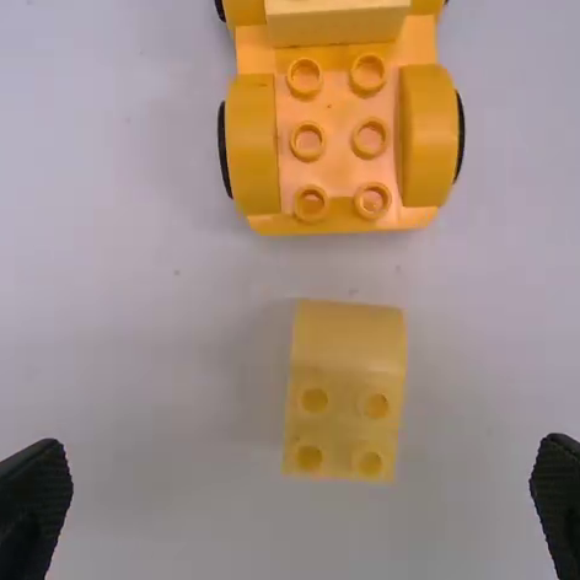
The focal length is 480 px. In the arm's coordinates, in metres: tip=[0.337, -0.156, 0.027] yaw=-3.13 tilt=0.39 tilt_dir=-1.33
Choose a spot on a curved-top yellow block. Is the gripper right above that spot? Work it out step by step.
Curved-top yellow block: pixel (344, 388)
Where the gripper would land: (315, 403)
Offset right in the picture ≈ 0.008 m
Offset up in the picture ≈ 0.004 m
Picture right, in the arm's axes = (cos(yaw), sin(yaw)) = (cos(-3.13), sin(-3.13)) = (-1.000, -0.012)
Picture up, in the arm's axes = (-sin(yaw), cos(yaw)) = (0.012, -1.000)
Move = offset right · picture right + offset up · picture up = 0.008 · (-1.000, -0.012) + 0.004 · (0.012, -1.000) = (-0.008, -0.004) m
Target = tip + move = (0.337, -0.156) + (-0.008, -0.004) = (0.329, -0.160) m
Length of the move = √((-0.008)² + (-0.004)²) = 0.009 m
Lined up (within 0.02 m)? 0.009 < 0.02, so yes
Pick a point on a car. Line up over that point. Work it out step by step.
Car: pixel (339, 150)
Where the gripper would land: (315, 403)
Offset right in the picture ≈ 0.007 m
Offset up in the picture ≈ 0.067 m
Picture right, in the arm's axes = (cos(yaw), sin(yaw)) = (cos(-3.13), sin(-3.13)) = (-1.000, -0.012)
Picture up, in the arm's axes = (-sin(yaw), cos(yaw)) = (0.012, -1.000)
Move = offset right · picture right + offset up · picture up = 0.007 · (-1.000, -0.012) + 0.067 · (0.012, -1.000) = (-0.006, -0.067) m
Target = tip + move = (0.337, -0.156) + (-0.006, -0.067) = (0.331, -0.223) m
Length of the move = √((-0.006)² + (-0.067)²) = 0.067 m
Lined up already (within 0.02 m)? 0.067 ≥ 0.02, so no
